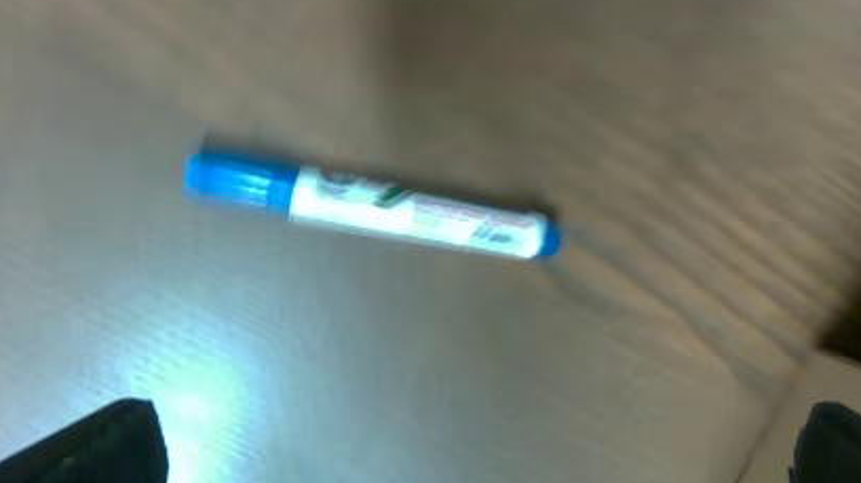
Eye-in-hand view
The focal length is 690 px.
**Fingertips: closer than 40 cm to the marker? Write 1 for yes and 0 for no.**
1

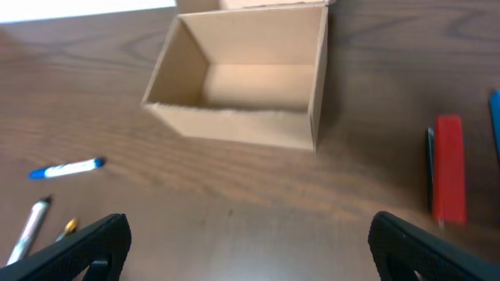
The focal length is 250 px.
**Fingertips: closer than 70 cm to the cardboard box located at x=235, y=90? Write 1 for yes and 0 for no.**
1

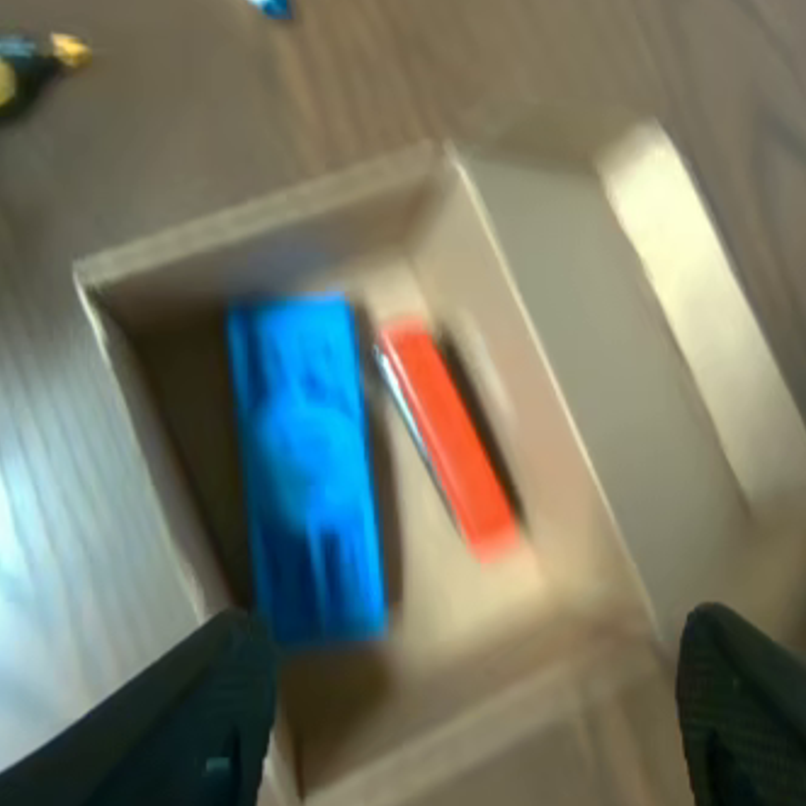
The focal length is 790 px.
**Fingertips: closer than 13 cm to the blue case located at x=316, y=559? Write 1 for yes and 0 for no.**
0

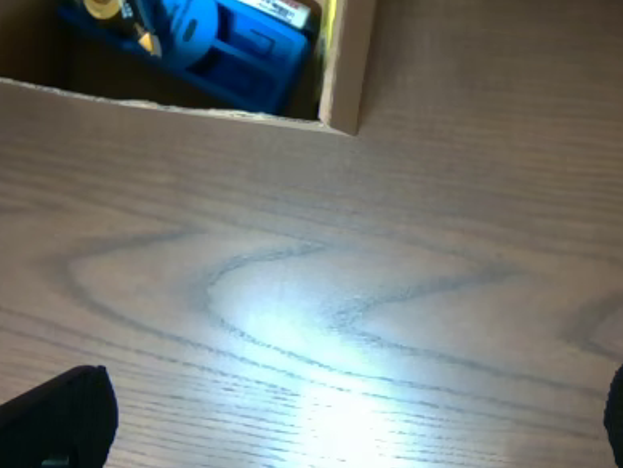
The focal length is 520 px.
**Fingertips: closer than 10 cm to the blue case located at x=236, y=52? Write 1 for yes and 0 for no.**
0

